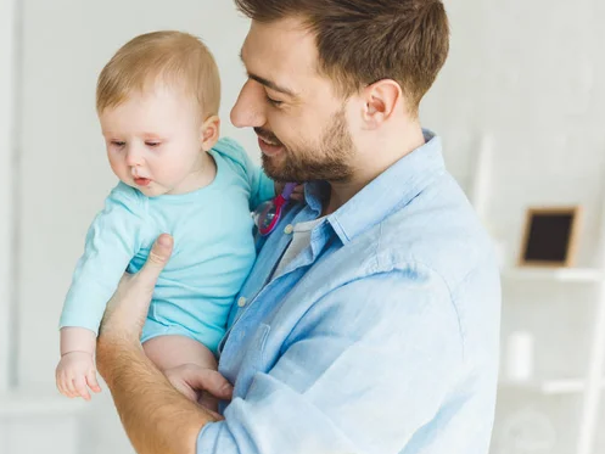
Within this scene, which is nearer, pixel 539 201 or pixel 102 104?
pixel 102 104

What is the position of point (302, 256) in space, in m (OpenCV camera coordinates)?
(0.00, 0.04, 1.41)

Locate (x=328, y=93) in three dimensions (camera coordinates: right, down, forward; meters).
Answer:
(0.04, -0.20, 1.46)

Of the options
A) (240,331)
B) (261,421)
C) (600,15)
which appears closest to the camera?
(261,421)

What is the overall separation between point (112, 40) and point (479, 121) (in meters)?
1.42

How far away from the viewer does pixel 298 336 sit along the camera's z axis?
132cm

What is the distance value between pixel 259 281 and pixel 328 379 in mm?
407

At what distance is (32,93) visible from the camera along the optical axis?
12.1 ft

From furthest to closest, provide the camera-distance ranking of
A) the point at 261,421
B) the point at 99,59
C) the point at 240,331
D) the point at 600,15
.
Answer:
the point at 99,59 → the point at 600,15 → the point at 240,331 → the point at 261,421

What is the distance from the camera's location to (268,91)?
1448 millimetres

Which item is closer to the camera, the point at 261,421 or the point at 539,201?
the point at 261,421

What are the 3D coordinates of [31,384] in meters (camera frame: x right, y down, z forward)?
(-1.04, 0.60, 3.78)

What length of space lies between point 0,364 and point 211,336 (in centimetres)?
235

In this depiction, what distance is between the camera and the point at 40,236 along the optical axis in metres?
3.74

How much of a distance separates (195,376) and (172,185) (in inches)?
12.4

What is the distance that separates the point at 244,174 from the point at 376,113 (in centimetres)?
36

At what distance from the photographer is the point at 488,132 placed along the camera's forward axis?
3482mm

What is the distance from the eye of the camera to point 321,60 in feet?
4.72

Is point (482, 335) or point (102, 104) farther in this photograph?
point (102, 104)

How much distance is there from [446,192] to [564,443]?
1.91 metres

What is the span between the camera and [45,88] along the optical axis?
3689 millimetres

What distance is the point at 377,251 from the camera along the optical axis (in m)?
1.28

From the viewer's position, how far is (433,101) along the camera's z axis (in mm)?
3713
